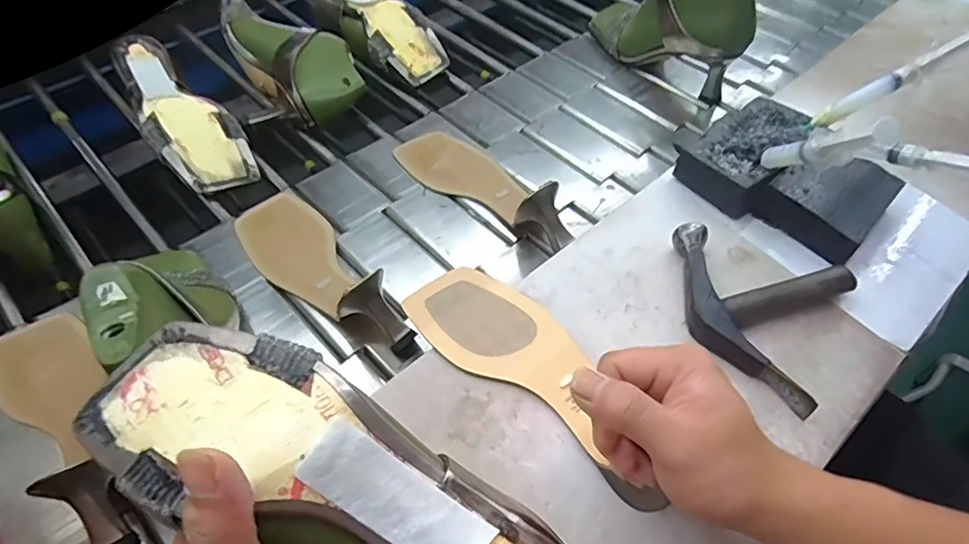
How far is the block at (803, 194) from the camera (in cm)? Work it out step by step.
Endpoints: (711, 124), (870, 231)
Actual size ≈ 16.9 cm
Apparent size = √((870 − 711)² + (231 − 124)²) = 192 px
Focal length ≈ 560 px
Distance from the camera = focal length × actual size ÷ apparent size = 560 × 16.9 ÷ 192 = 49.3 cm
